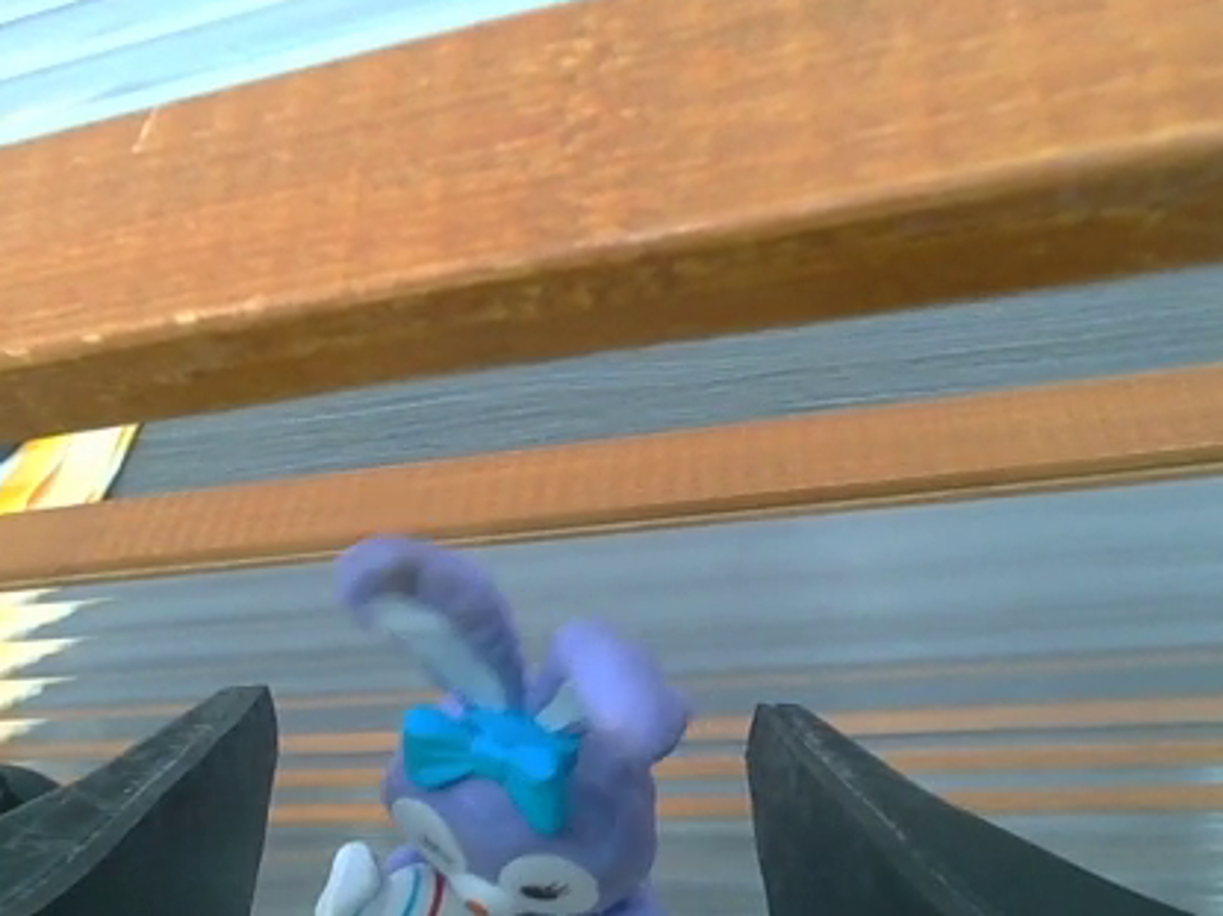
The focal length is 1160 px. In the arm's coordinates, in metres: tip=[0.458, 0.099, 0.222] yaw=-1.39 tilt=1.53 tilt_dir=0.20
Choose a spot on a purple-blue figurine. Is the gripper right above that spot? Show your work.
Purple-blue figurine: at (511, 893)
Spot straight below the gripper: (504, 729)
Gap right in the picture ≈ 0.000 m
Gap up in the picture ≈ -0.019 m
Picture right, in the arm's axes = (cos(yaw), sin(yaw)) = (cos(-1.39), sin(-1.39)) = (0.180, -0.984)
Picture up, in the arm's axes = (-sin(yaw), cos(yaw)) = (0.984, 0.180)
Move = gap right × picture right + gap up × picture up = 0.000 × (0.180, -0.984) + (-0.019) × (0.984, 0.180) = (-0.019, -0.003) m
Target = tip + move = (0.458, 0.099) + (-0.019, -0.003) = (0.439, 0.096) m
Length of the move = √((-0.019)² + (-0.003)²) = 0.019 m
Lined up (within 0.02 m)? 0.019 < 0.02, so yes
